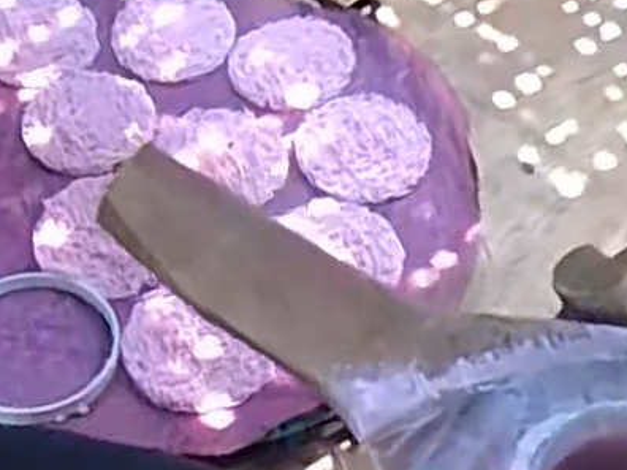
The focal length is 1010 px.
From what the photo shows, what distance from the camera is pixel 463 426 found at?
20.9 cm

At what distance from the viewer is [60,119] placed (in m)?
0.598

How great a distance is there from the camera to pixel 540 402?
8.17 inches

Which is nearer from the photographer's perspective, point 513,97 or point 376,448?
point 376,448

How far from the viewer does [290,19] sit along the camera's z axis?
66.1 centimetres

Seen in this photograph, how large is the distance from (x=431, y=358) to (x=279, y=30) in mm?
468

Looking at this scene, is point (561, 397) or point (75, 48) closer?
point (561, 397)

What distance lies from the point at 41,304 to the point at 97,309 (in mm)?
30

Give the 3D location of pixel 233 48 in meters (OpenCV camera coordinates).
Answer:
(-0.052, -0.121, 0.644)

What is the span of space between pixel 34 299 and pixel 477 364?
36.7cm

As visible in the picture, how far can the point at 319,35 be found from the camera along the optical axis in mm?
654

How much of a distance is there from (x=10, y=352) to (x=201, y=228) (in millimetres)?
311

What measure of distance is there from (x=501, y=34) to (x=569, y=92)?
64 mm

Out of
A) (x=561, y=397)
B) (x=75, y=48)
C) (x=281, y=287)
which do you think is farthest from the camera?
(x=75, y=48)

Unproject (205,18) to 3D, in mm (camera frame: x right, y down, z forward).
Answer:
(-71, -143, 652)

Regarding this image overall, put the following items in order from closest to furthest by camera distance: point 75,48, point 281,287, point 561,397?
point 561,397 < point 281,287 < point 75,48

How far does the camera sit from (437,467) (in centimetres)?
20.9

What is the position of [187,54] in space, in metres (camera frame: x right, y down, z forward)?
(-0.081, -0.116, 0.639)

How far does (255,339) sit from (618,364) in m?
0.076

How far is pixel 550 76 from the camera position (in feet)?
2.216

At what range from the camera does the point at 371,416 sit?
21.5cm

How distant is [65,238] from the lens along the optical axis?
1.811 ft
